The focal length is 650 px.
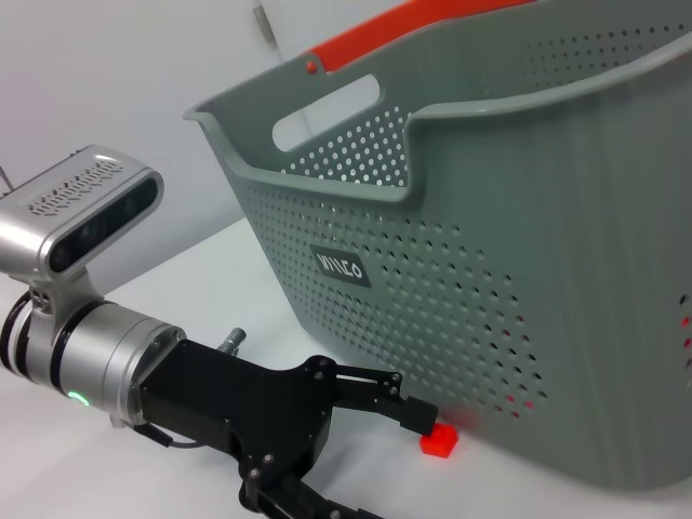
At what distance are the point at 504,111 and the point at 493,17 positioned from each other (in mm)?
327

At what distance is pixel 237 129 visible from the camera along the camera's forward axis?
0.488m

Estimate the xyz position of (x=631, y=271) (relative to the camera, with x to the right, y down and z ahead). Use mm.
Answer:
(99, 3, 233)

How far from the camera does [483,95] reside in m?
0.550

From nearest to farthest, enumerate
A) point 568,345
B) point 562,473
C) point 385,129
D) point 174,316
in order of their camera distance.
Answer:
point 568,345, point 562,473, point 385,129, point 174,316

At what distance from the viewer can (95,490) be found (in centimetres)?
44.8

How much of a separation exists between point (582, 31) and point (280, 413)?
0.330m

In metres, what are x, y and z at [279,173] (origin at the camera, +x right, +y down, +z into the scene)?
(-0.041, -0.051, 0.369)

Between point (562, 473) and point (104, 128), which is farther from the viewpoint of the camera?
point (104, 128)

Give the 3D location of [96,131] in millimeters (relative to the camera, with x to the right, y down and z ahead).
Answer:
(-304, -157, 786)

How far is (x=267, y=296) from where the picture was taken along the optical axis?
24.14 inches

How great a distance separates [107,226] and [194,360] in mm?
82

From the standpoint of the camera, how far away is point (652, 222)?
0.739ft

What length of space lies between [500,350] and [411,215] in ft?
0.241

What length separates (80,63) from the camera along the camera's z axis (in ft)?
2.489

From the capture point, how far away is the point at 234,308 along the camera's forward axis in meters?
0.617

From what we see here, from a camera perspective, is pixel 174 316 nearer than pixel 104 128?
Yes

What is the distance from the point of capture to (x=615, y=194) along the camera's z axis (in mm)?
218

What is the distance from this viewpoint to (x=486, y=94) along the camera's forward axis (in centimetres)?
54.8

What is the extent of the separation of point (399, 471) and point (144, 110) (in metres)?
0.601

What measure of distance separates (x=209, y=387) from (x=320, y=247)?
0.329 feet

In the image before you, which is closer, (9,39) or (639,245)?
(639,245)

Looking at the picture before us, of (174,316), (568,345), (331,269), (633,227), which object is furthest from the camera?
(174,316)
